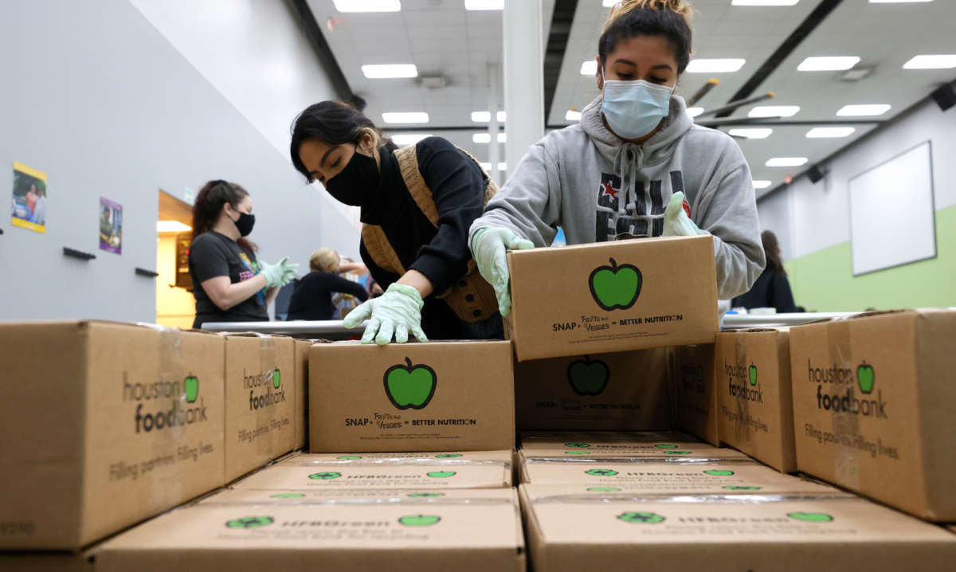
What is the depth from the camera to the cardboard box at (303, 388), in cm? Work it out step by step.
Edges: (302, 339), (298, 450)
Actual span parallel to the image plane ≈ 19.1 cm
Apparent span = √((302 - 298)² + (450 - 339)²) = 111 px
Focal length ≈ 660 px
Depth = focal length × actual span / apparent span = 660 × 19.1 / 111 = 113.6 cm
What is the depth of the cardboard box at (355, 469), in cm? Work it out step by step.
Edges: (241, 480), (511, 476)
Actual span parallel to the image plane ≈ 35.6 cm
Apparent span = √((511 - 241)² + (480 - 476)²) = 270 px
Depth = focal length × actual span / apparent span = 660 × 35.6 / 270 = 87.0 cm
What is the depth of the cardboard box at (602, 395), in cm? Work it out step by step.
Edges: (514, 394), (670, 390)
Actual span parallel to the image plane ≈ 29.7 cm
Apparent span = √((670 - 514)² + (394 - 390)²) = 156 px
Depth = focal length × actual span / apparent span = 660 × 29.7 / 156 = 125.7 cm
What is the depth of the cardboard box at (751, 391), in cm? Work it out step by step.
Edges: (769, 328), (778, 471)
Actual span parallel to the image plane ≈ 20.2 cm
Apparent span = √((778 - 769)² + (471 - 328)²) = 143 px
Depth = focal length × actual span / apparent span = 660 × 20.2 / 143 = 93.2 cm
